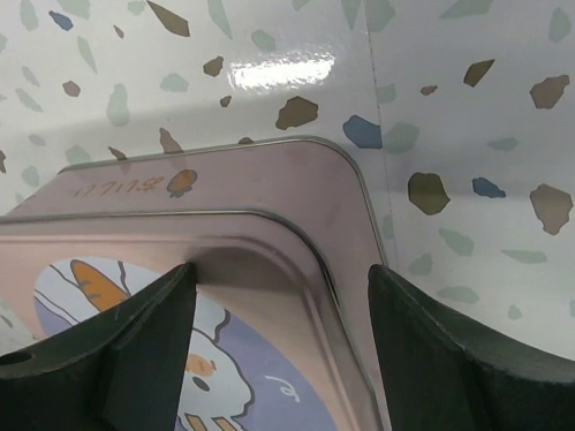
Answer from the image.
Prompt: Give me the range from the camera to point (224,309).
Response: roughly 0.154 metres

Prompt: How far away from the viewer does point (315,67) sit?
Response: roughly 0.154 metres

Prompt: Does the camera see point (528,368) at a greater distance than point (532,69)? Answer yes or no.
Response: no

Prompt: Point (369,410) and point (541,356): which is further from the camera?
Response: point (369,410)

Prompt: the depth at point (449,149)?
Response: roughly 0.153 metres

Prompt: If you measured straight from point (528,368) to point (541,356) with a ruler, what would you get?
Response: roughly 0.011 metres

